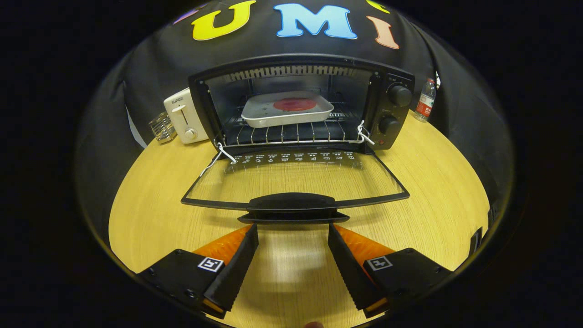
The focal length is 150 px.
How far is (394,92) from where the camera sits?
14.7 cm

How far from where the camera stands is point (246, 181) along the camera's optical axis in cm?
22.4

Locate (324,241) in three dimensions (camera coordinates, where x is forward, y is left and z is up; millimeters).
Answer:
(155, -35, -96)

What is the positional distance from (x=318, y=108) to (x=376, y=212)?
199mm

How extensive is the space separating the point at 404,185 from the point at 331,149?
0.469 ft

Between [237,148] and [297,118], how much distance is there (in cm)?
11.3

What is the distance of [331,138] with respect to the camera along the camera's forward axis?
22.4 centimetres

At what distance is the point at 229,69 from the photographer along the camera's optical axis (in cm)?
13.5

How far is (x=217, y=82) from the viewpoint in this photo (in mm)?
171

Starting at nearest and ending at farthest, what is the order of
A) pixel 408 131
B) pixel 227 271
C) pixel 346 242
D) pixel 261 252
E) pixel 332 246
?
1. pixel 227 271
2. pixel 346 242
3. pixel 332 246
4. pixel 261 252
5. pixel 408 131

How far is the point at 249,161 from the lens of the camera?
242 mm

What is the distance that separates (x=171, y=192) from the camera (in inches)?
8.53

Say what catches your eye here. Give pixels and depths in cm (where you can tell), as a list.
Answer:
- toaster oven (301, 102): 23.5 cm
- glass door (295, 177)
- door handle (292, 203): 14.5 cm
- white toaster (183, 116): 24.6 cm
- water bottle (426, 101)

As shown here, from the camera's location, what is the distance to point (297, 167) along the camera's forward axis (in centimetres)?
23.5

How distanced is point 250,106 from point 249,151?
9.1cm

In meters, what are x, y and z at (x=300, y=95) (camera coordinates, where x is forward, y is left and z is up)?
(0.254, -0.010, 0.163)

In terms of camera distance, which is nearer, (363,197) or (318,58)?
(318,58)

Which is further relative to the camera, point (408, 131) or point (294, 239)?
point (408, 131)
